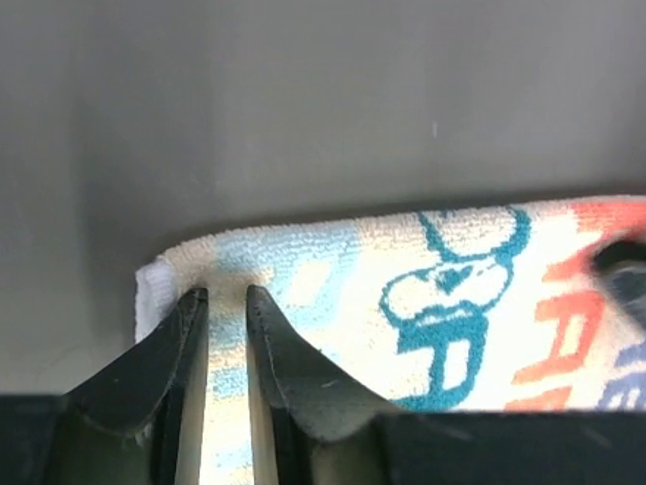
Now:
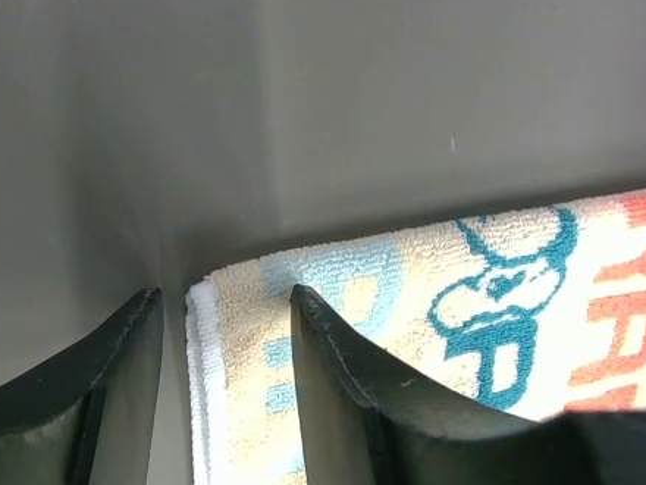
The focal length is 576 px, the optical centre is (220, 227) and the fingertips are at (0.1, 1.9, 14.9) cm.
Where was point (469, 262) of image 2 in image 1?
[424, 257]
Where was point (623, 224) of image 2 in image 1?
[572, 229]
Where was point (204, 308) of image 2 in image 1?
[156, 288]
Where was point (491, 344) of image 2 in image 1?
[444, 340]
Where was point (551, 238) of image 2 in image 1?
[505, 239]
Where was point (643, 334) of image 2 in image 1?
[580, 335]
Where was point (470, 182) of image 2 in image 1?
[443, 176]
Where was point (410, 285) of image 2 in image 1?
[362, 274]
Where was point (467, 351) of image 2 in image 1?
[421, 346]
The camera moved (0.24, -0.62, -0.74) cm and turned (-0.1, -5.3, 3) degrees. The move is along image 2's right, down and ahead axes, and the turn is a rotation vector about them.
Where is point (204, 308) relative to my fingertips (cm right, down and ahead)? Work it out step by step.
In image 1: (156, 288)
Lens distortion: small
Corrected for the turn = (156, 288) rotated by (0.1, 5.3, -3) degrees = (213, 288)
Disparity in y = 288 − 308 = -20 px
Pixels from centre = 288 − 227 = 61 px
Depth = (focal length × move down − pixels from centre × move ahead) / disparity = (576 × (-0.62) − 61 × (-0.74)) / (-20) = (-357.12 − (-45.14)) / (-20) = -311.98 / (-20) = 15.6 cm
Right of the camera = (x − centre x) × depth / focal length = (204 − 220) × 15.6 / 576 = -0.4 cm
Down from the camera = (y − centre y) × depth / focal length = (308 − 227) × 15.6 / 576 = 2.2 cm
Offset = (right, down, depth) − fingertips = (-0.4, 2.2, 15.6) − (0.1, 1.9, 14.9) = (-0.5, 0.3, 0.7) cm
Between the fingers? yes
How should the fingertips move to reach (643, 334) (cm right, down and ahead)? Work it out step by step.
In image 1: (580, 335)
Lens distortion: too large to triangulate
Depth ≈ 21.4 cm
Right of the camera ≈ 16.0 cm
Down from the camera ≈ 4.0 cm
Offset = (right, down, depth) − fingertips = (16.0, 4.0, 21.4) − (0.1, 1.9, 14.9) = (15.9, 2.1, 6.5) cm
Between the fingers? no
